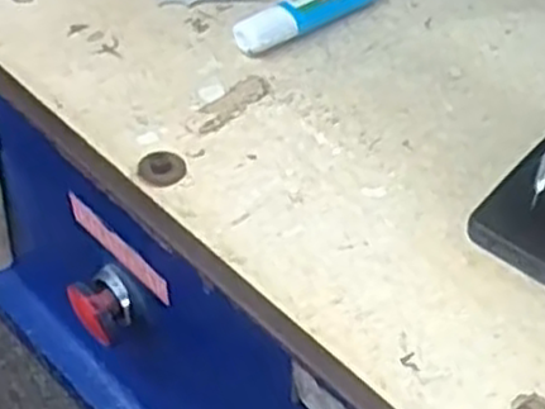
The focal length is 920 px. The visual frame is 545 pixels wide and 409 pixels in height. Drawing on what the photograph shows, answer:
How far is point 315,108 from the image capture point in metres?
0.499

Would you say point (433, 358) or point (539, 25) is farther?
point (539, 25)

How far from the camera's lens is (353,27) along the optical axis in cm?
55.2

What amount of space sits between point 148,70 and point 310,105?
92 mm

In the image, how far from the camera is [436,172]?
0.465 m

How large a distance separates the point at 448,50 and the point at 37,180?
25.7cm

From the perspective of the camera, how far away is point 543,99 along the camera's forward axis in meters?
0.505

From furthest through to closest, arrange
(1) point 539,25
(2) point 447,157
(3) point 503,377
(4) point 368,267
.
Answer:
(1) point 539,25 > (2) point 447,157 > (4) point 368,267 > (3) point 503,377

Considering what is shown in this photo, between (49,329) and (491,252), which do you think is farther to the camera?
(49,329)

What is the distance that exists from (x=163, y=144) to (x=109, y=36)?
0.100 m

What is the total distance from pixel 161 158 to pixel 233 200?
1.80 inches

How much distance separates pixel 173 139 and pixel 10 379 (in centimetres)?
32.8

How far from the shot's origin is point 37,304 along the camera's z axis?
0.621m

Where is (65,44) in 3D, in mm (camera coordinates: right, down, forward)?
(-116, -89, 527)

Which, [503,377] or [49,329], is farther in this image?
[49,329]

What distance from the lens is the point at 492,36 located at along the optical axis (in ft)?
1.813

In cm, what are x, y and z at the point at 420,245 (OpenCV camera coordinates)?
(7.0, 1.9, 43.0)

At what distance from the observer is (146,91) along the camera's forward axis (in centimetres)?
50.1

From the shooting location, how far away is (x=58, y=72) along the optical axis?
506mm

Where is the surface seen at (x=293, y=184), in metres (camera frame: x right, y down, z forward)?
(0.011, -0.010, 0.455)

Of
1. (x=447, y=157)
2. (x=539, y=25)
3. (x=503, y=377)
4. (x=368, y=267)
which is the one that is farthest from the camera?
(x=539, y=25)

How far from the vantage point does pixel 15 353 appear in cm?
72.1

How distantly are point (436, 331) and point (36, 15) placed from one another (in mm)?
306
